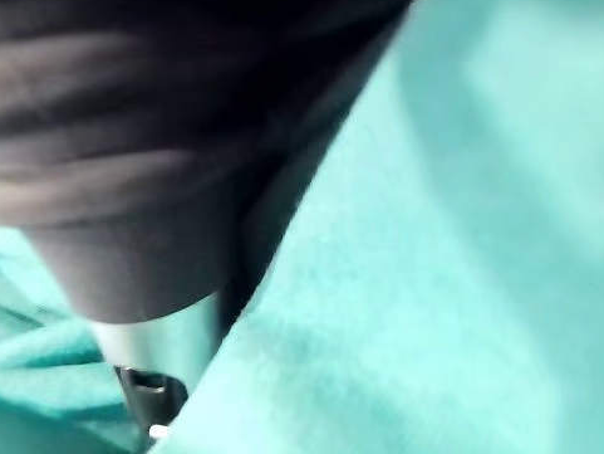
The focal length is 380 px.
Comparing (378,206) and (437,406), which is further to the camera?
(437,406)

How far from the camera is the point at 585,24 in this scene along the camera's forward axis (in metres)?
0.073

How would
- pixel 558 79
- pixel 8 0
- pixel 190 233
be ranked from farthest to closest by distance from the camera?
pixel 558 79
pixel 190 233
pixel 8 0

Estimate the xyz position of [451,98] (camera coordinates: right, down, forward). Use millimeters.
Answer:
(33, -29, 87)

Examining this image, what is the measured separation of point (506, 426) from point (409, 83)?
0.068m

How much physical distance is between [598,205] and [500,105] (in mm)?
30

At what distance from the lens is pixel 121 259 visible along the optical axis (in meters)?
0.064

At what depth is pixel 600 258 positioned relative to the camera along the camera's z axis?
8.0cm

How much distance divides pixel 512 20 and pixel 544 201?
0.040m

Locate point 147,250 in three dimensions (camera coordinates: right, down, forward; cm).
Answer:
(-2.6, 0.4, 6.3)

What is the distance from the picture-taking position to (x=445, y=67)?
0.281 feet

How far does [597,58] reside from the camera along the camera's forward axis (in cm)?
8.2

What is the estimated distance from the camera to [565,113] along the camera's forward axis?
9.0 cm

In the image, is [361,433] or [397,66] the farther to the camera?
[397,66]

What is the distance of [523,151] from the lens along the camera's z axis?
0.093m

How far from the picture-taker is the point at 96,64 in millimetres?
48

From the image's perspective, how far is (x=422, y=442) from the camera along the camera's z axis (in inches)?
3.05

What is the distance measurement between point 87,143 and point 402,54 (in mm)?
59

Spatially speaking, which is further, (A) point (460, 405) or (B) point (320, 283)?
(A) point (460, 405)

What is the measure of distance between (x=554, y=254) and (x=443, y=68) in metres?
0.047

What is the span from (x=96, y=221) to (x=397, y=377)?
0.053 metres

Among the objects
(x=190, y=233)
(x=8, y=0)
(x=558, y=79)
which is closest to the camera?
(x=8, y=0)

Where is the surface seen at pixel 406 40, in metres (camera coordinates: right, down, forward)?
(0.019, -0.034, 0.070)
